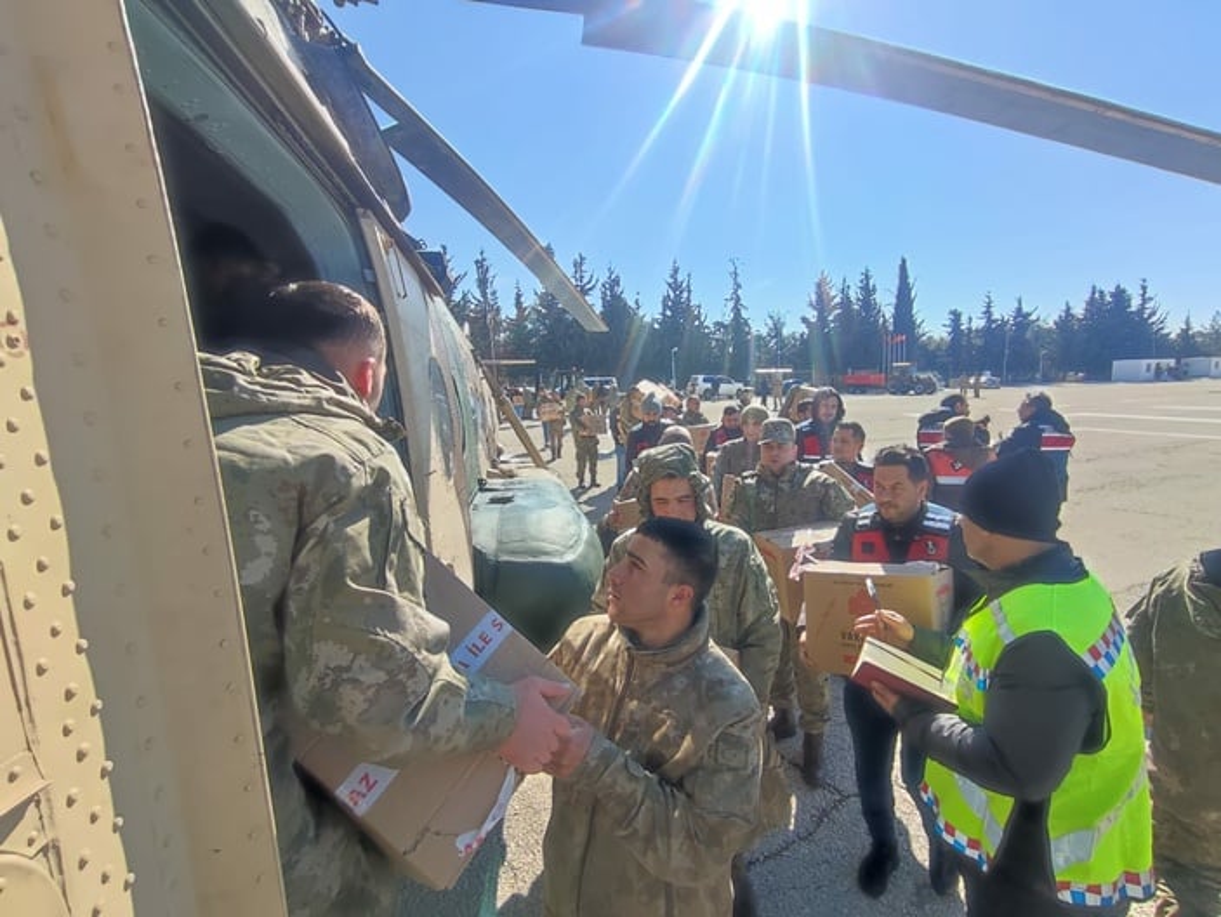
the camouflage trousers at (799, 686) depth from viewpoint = 3.10 m
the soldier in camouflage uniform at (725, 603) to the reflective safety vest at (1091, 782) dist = 1.18 m
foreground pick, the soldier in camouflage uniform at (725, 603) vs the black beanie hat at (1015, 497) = the black beanie hat
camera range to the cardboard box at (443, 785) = 1.48 m
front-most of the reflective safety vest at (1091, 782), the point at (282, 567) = the point at (282, 567)
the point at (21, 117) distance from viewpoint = 1.02 m
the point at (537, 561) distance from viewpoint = 2.80 m
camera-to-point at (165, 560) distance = 1.13 m
